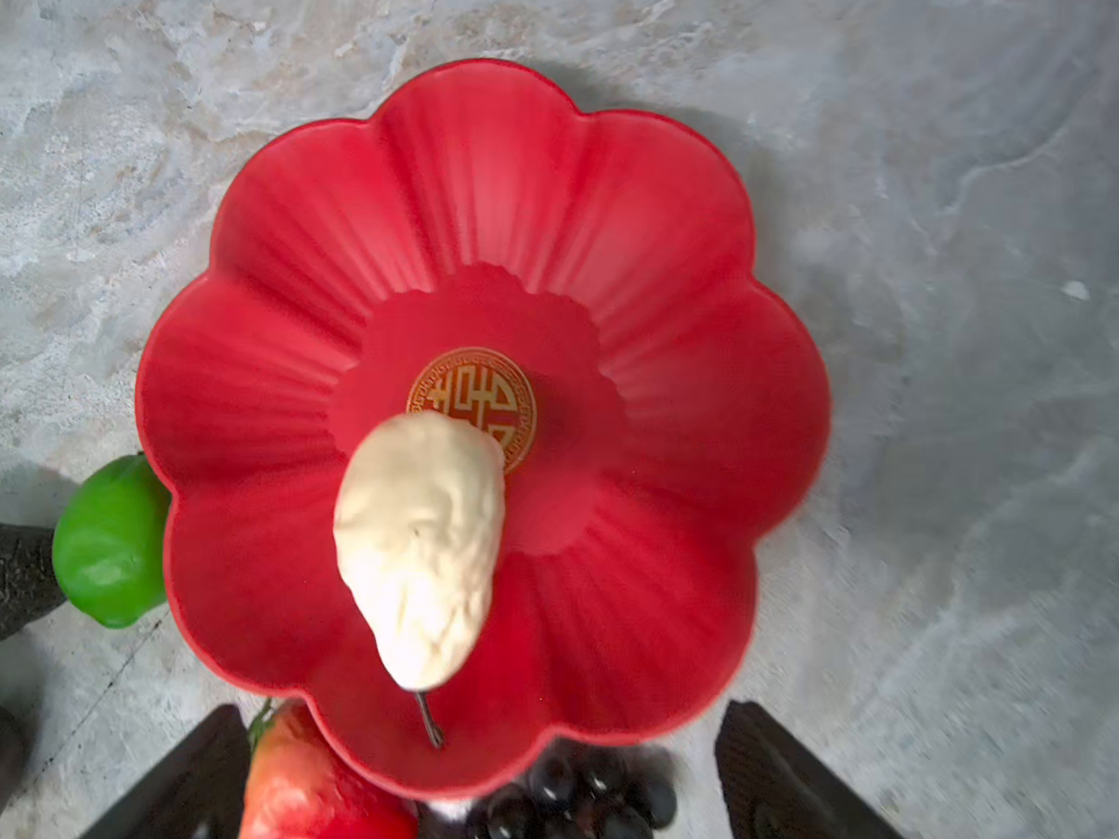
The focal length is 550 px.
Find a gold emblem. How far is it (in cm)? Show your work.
Location: (472, 389)
Opposite edges: (428, 366), (535, 430)
Size in pixels = √((535 − 428)² + (430 − 366)²) = 125 px
Actual size ≈ 5.7 cm
Distance from the camera = focal length × actual size / size in pixels = 550 × 5.7 / 125 = 25.1 cm
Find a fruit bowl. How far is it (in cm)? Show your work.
Location: (651, 237)
Opposite edges: (311, 123), (590, 741)
Size in pixels = √((590 − 311)² + (741 − 123)²) = 678 px
Actual size ≈ 24.3 cm
Distance from the camera = focal length × actual size / size in pixels = 550 × 24.3 / 678 = 19.7 cm
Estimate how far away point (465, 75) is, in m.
0.22
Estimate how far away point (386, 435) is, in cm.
19.7
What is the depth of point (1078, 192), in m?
0.23
